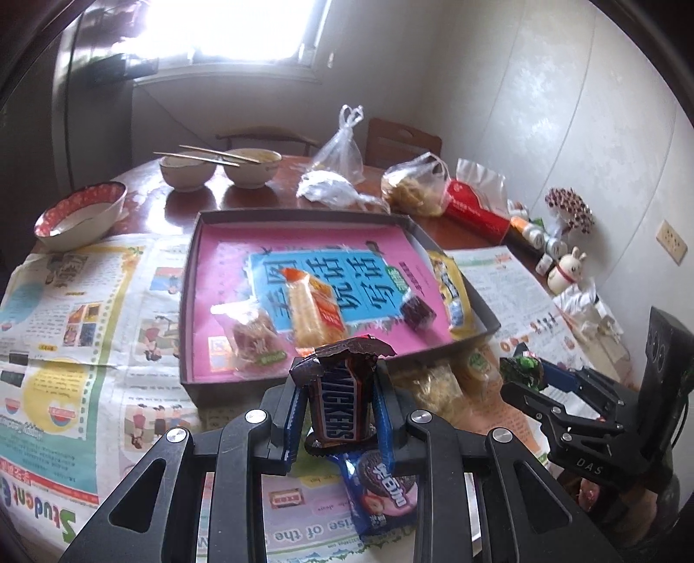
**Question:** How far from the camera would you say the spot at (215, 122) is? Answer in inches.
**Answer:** 37.6

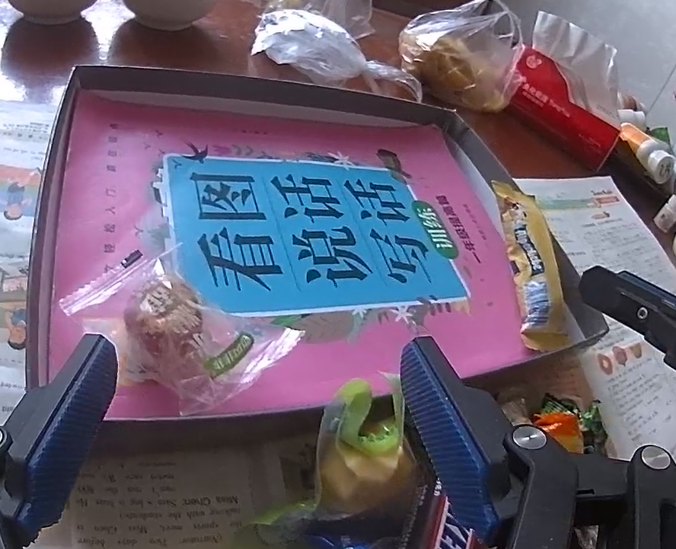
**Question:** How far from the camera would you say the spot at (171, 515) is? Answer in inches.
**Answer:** 6.0

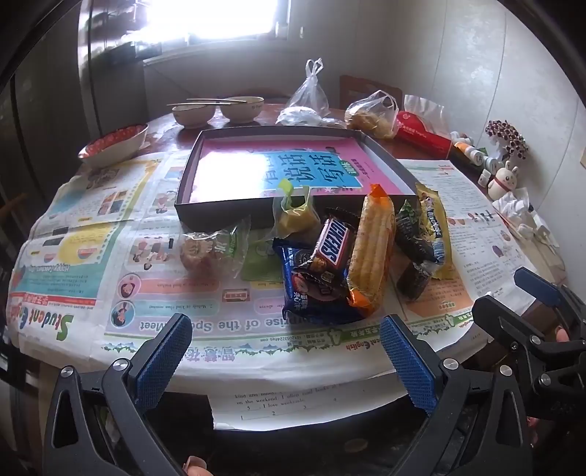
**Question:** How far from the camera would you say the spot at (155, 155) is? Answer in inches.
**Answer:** 13.9

